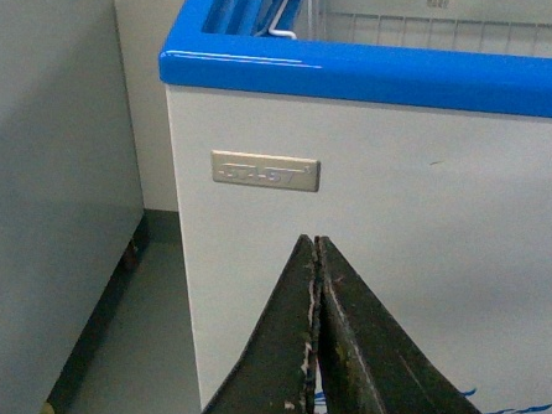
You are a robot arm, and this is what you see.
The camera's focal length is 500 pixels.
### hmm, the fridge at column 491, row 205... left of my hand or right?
right

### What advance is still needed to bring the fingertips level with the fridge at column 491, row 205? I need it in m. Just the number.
0.168

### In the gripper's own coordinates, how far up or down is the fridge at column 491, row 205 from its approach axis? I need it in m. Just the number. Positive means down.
0.112

